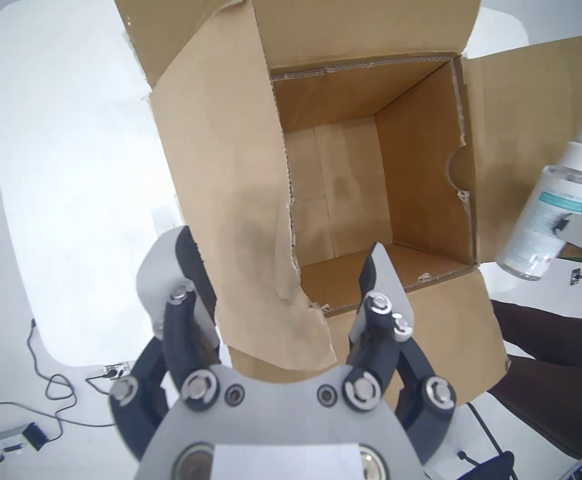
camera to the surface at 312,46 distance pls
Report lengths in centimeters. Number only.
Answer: 16.7
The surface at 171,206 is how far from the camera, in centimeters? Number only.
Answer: 33.1
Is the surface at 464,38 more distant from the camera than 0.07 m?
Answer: yes
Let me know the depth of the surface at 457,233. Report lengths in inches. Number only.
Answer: 10.2
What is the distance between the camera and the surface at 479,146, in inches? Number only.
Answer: 8.5
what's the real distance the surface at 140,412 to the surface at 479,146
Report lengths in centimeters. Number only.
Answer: 33.4
